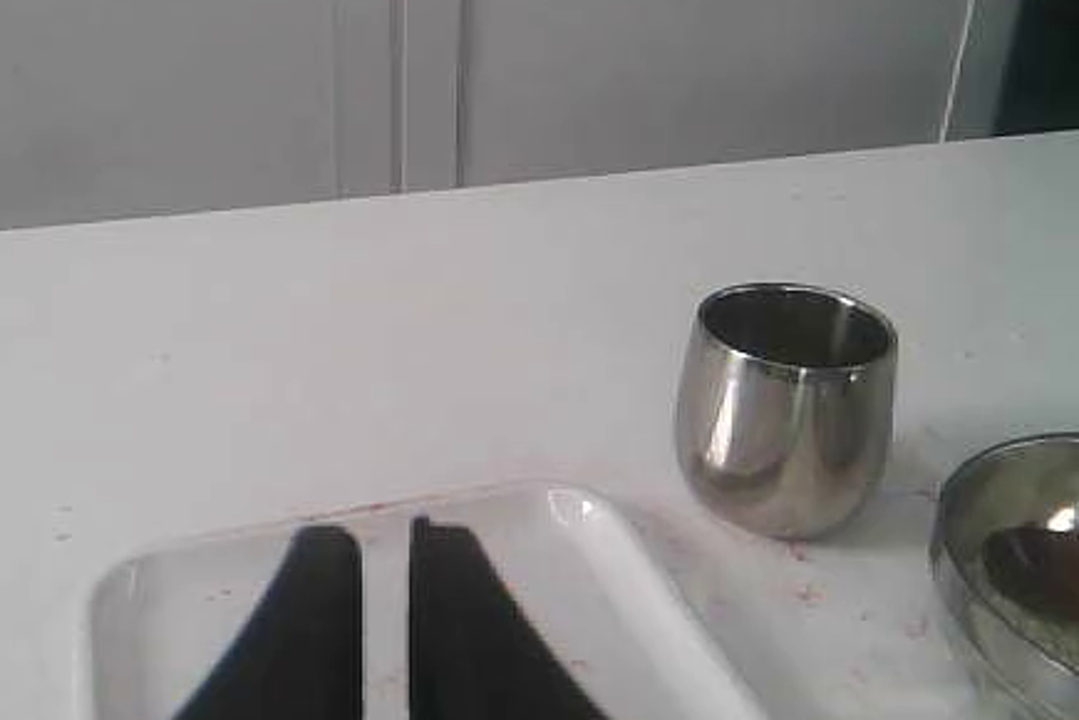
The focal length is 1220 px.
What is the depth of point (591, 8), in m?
1.056
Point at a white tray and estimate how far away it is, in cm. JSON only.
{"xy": [586, 579], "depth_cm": 46.0}
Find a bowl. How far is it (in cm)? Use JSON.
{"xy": [1072, 688], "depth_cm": 34.4}
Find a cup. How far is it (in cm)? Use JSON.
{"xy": [785, 391], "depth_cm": 45.1}
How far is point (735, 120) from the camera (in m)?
1.132
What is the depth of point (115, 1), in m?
0.976
